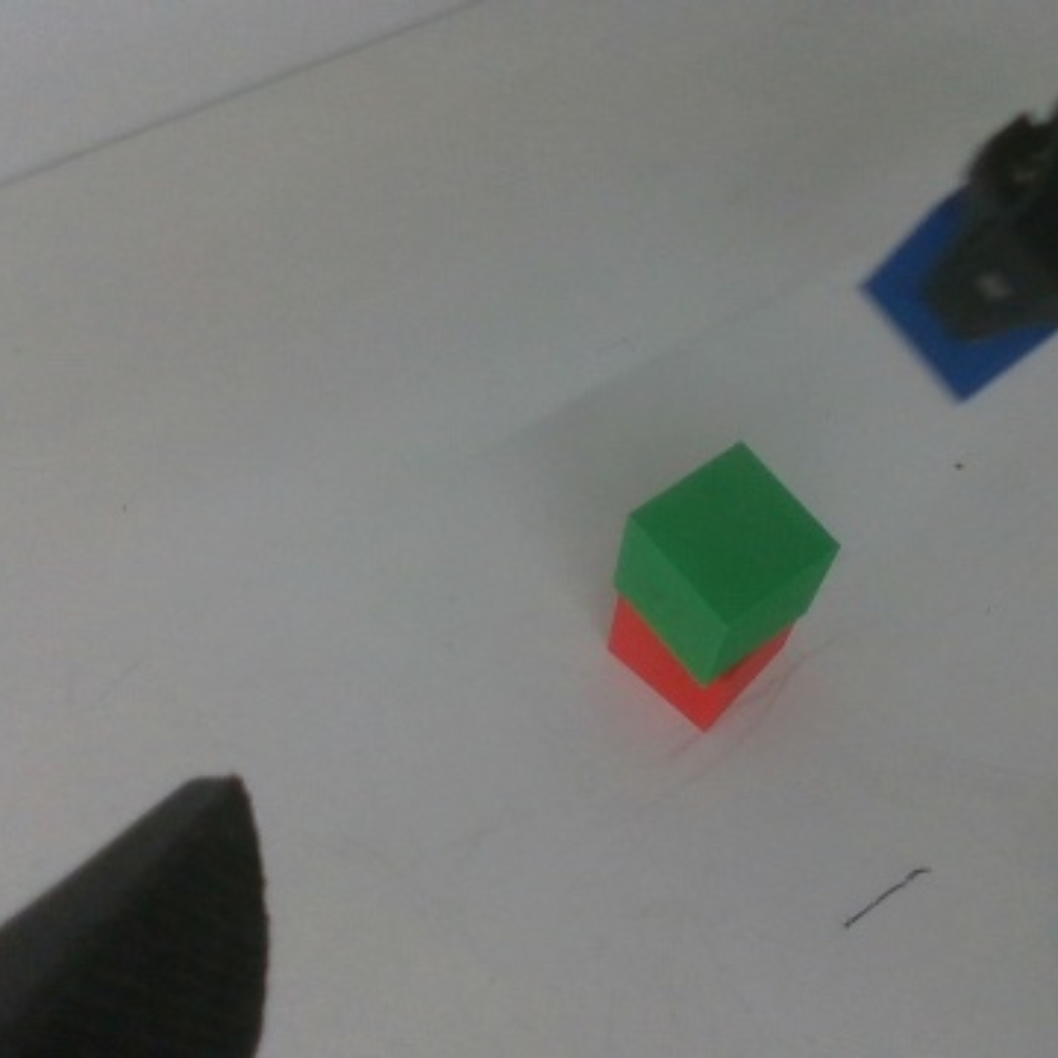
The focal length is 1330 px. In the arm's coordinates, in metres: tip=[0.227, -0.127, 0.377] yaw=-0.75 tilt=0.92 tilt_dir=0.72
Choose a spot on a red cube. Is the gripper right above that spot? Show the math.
Red cube: pixel (665, 665)
Where the gripper would land: below the image
Offset right in the image ≈ 0.043 m
Offset up in the image ≈ 0.173 m
Image right, in the arm's axes = (cos(yaw), sin(yaw)) = (cos(-0.75), sin(-0.75)) = (0.732, -0.682)
Image up, in the arm's axes = (-sin(yaw), cos(yaw)) = (0.682, 0.732)
Move = offset right × image right + offset up × image up = 0.043 × (0.732, -0.682) + 0.173 × (0.682, 0.732) = (0.149, 0.097) m
Goal = tip + move = (0.227, -0.127) + (0.149, 0.097) = (0.376, -0.030) m
Length of the move = √(0.149² + 0.097²) = 0.178 m
Lined up (within 0.02 m)? 0.178 ≥ 0.02, so no
